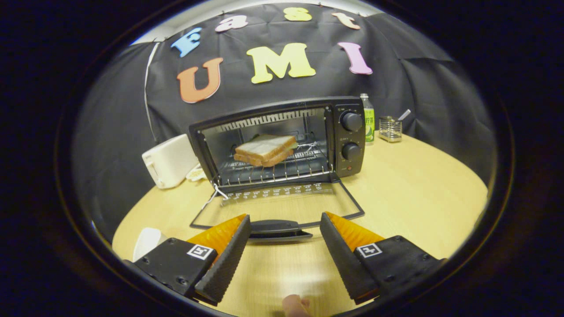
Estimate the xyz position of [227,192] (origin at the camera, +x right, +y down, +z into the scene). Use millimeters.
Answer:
(-129, 72, 294)

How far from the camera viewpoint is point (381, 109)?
67.4cm

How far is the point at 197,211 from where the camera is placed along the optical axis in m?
0.252

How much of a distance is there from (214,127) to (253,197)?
0.173m

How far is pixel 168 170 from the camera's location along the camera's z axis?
34.1cm

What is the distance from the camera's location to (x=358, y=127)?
215 mm

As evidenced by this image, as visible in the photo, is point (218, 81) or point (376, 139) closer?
point (376, 139)

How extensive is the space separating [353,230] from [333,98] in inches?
8.49

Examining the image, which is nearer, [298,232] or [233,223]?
[233,223]

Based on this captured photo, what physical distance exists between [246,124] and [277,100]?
19.83 inches

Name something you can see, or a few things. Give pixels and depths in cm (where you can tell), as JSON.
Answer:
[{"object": "green-labelled bottle", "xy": [368, 117], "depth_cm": 38.5}, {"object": "toaster oven", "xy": [339, 136], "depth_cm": 23.3}, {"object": "white toaster", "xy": [169, 161], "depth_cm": 34.5}, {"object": "glass door", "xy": [277, 204]}, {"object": "wire rack", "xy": [273, 169]}, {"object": "round wooden table", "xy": [410, 193]}]

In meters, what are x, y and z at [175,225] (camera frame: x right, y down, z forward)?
(-0.229, 0.145, 0.206)

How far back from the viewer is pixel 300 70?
603 mm

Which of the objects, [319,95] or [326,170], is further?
[319,95]

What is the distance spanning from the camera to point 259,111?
21.8 centimetres

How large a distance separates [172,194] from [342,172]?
1.506 ft

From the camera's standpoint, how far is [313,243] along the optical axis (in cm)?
16.2

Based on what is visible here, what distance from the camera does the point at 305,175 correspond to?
28.1cm
